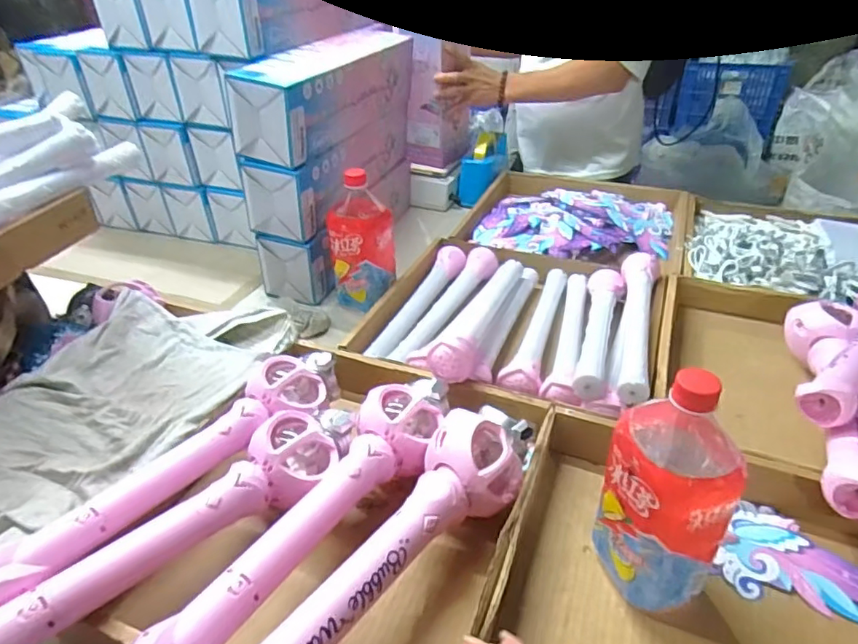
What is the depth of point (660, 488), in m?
0.401
